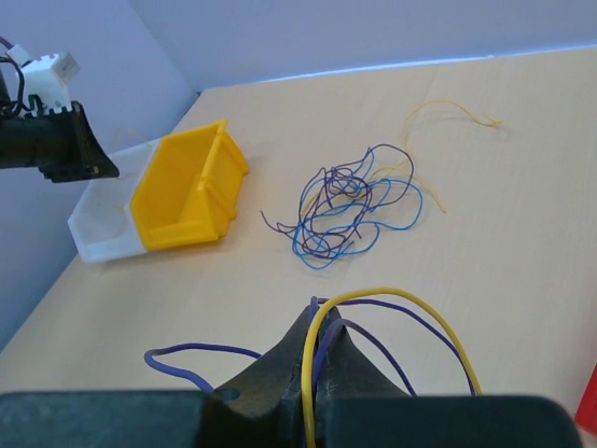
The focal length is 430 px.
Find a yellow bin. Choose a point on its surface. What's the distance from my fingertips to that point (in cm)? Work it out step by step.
Where the fingertips would meet: at (321, 316), depth ≈ 14.9 cm
Yellow bin: at (184, 198), depth ≈ 65.4 cm
Forward = object depth − fingertip depth = 65.4 − 14.9 = 50.5 cm
Right of the fingertips ≈ -22.8 cm
Down from the fingertips ≈ -11.6 cm
Total distance = √(forward² + right² + down²) = √(50.5² + (-22.8)² + (-11.6)²) = 56.6 cm
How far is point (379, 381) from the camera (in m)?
0.082
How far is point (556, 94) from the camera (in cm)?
49.3
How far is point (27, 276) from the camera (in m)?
0.687
